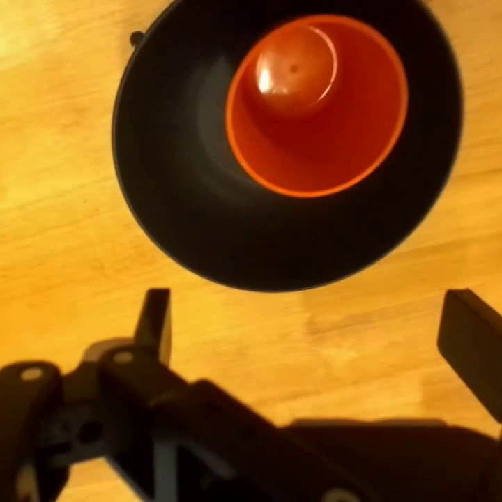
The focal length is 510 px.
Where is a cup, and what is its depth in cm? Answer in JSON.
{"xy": [323, 140], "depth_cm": 28.9}
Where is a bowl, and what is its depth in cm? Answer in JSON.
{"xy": [266, 244], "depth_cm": 32.9}
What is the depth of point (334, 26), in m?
0.265
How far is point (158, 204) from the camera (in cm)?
30.9
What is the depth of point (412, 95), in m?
0.265
